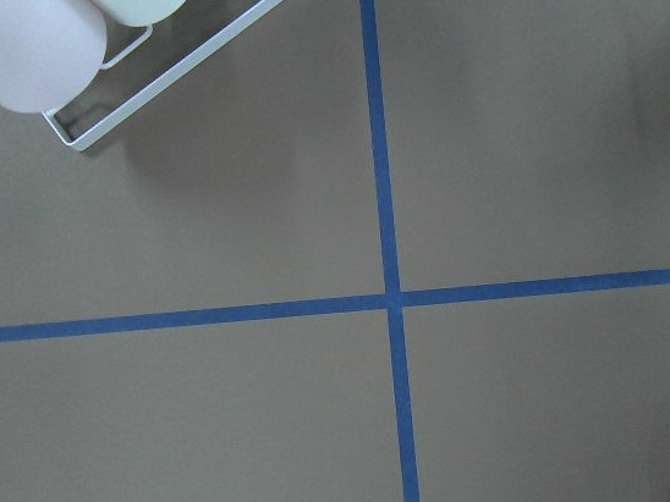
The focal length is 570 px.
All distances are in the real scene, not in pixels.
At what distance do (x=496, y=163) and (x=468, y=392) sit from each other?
5.96 inches

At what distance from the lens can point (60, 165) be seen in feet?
1.303

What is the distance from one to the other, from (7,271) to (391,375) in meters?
0.268

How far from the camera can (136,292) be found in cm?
38.4

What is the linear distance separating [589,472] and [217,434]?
24.0cm

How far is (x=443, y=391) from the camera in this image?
36.2 centimetres

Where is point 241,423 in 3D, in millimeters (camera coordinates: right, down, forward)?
(-61, 112, 370)

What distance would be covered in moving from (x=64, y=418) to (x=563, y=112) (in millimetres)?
387

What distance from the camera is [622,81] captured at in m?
0.372

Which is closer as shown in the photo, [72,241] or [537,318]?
[537,318]

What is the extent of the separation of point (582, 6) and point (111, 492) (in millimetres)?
448

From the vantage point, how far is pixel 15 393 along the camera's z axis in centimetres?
38.4

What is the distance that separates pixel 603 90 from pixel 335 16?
0.610 ft

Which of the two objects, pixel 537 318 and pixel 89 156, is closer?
pixel 537 318

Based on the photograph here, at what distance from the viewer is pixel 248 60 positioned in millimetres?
394

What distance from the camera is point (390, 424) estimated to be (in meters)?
0.362

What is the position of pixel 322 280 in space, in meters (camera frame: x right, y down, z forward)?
(-0.008, 0.019, 0.375)

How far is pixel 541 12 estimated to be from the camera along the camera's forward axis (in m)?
0.381

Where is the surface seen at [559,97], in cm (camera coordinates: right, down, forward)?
(14.9, -10.2, 37.5)

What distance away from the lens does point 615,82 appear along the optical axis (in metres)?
0.373

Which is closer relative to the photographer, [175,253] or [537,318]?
[537,318]
